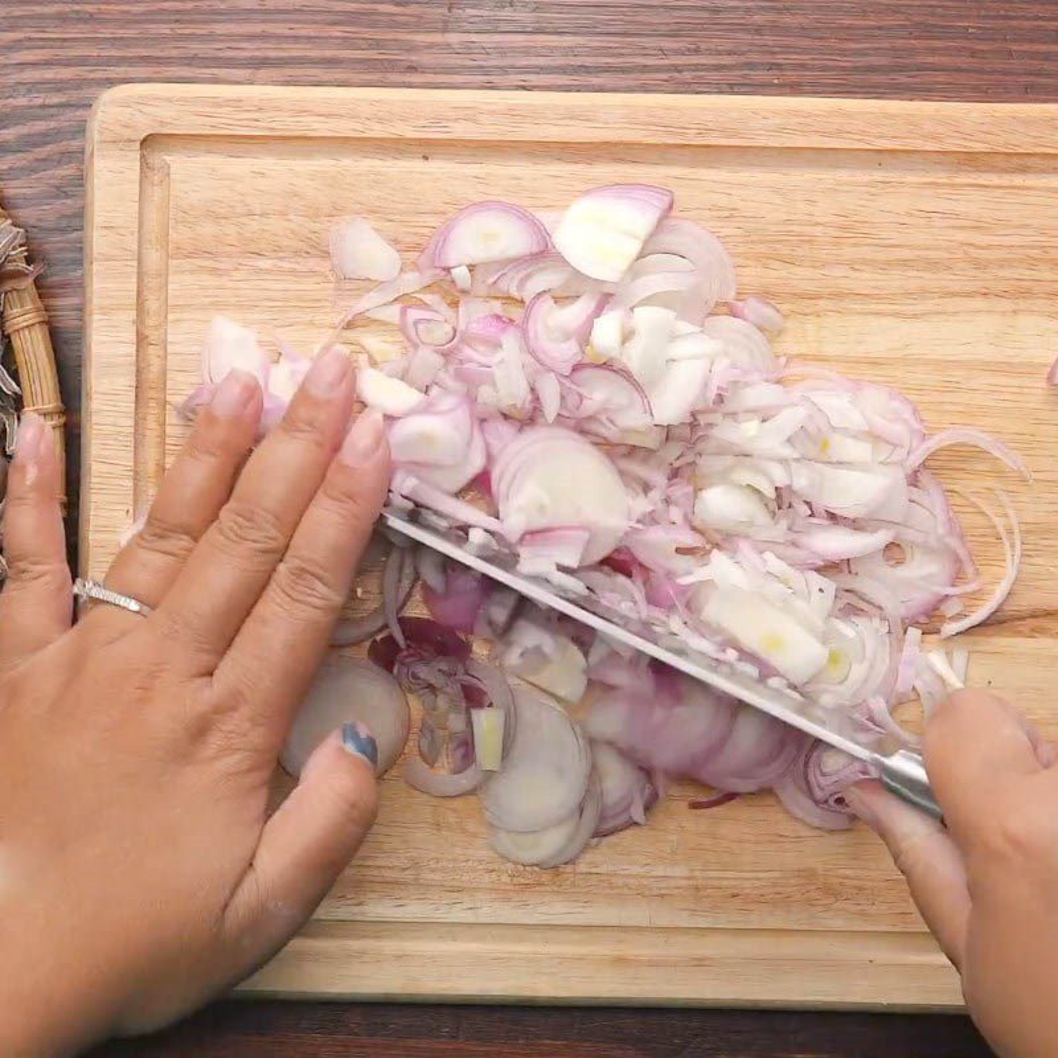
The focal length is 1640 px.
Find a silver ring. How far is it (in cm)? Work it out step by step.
Pixel: (109, 597)
Edges: (74, 585), (150, 611)
Apparent size = √((150 - 74)² + (611 - 585)²) = 80 px
Physical size ≈ 1.9 cm
Distance from the camera = focal length × physical size / apparent size = 1640 × 1.9 / 80 = 39.0 cm
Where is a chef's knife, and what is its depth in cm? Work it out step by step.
Pixel: (688, 660)
Edges: (382, 513), (938, 807)
Apparent size = √((938 - 382)² + (807 - 513)²) = 629 px
Physical size ≈ 15.3 cm
Distance from the camera = focal length × physical size / apparent size = 1640 × 15.3 / 629 = 39.9 cm
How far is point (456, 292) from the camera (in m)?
0.417
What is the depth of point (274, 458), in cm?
38.9
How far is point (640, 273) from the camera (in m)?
0.413
